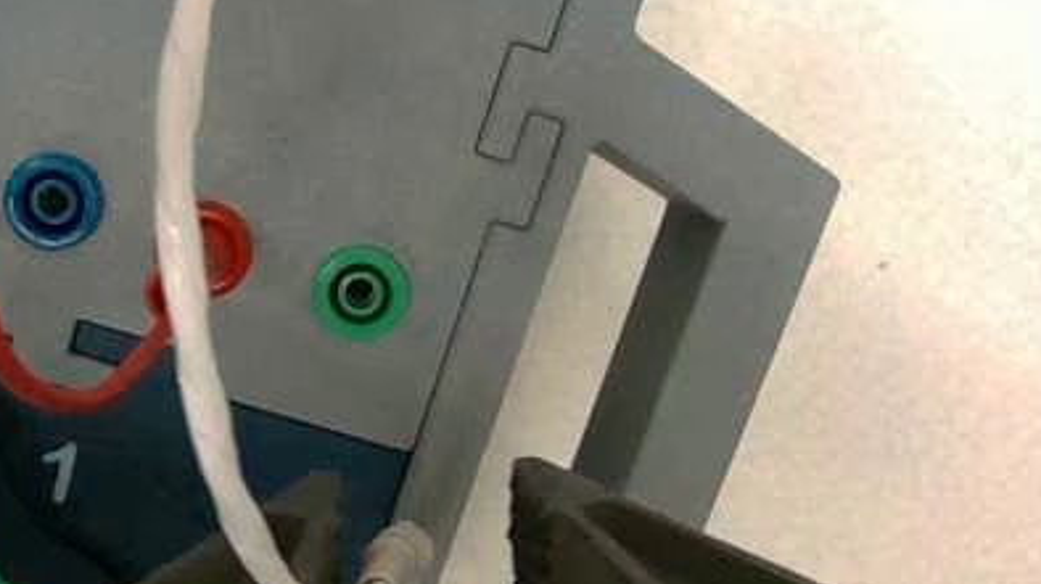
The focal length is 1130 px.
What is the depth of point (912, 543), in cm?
26.7
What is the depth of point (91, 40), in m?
0.157
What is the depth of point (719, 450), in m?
0.170
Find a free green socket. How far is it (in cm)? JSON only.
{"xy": [363, 294], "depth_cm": 16.4}
